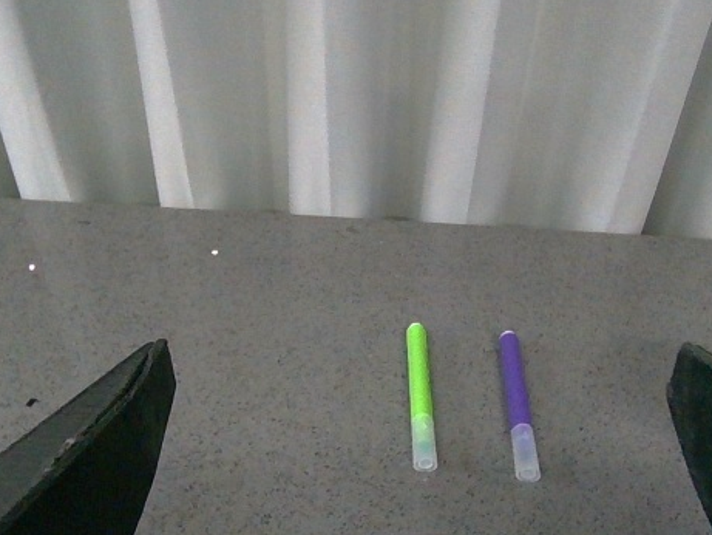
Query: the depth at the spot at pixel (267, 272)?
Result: 22.9 in
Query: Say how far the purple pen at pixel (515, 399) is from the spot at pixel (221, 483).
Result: 8.4 in
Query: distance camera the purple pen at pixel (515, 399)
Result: 17.8 in
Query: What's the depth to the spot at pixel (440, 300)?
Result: 21.9 in
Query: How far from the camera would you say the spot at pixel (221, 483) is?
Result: 15.5 in
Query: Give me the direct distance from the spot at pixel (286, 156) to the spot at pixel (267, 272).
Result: 6.0 in
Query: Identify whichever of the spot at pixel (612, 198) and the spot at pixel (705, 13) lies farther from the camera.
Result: the spot at pixel (612, 198)
